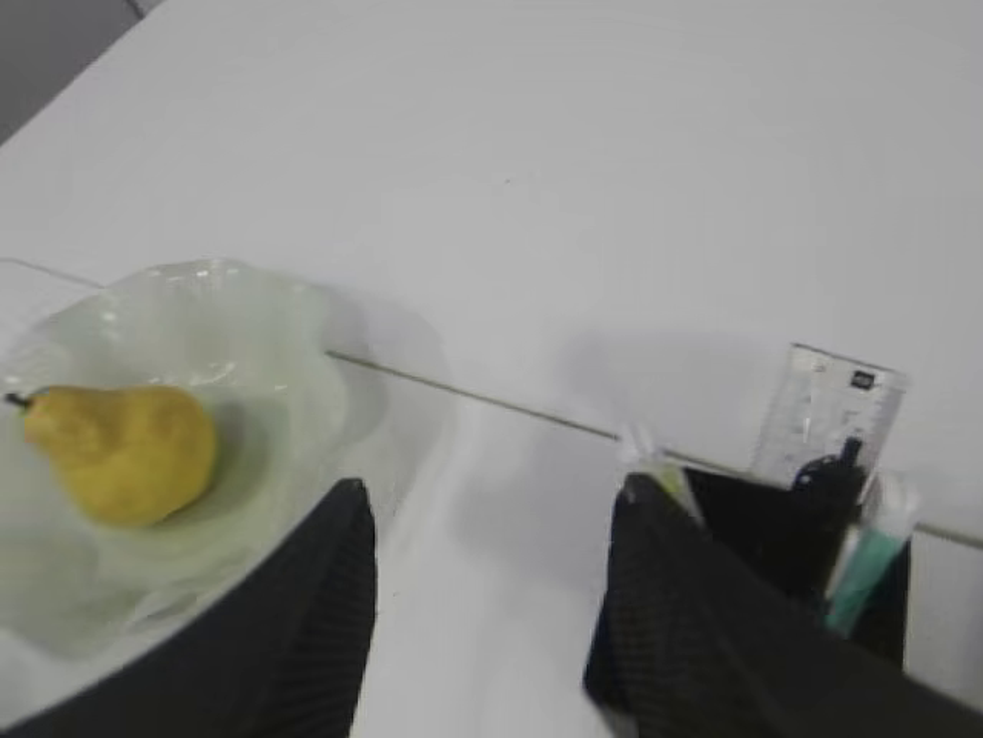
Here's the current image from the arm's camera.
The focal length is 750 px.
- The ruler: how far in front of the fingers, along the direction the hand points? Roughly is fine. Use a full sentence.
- In the pointing direction, the distance still to close between the jaws and the ruler is 7cm.
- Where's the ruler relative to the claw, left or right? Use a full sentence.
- From the hand's current position, the ruler is to the right.
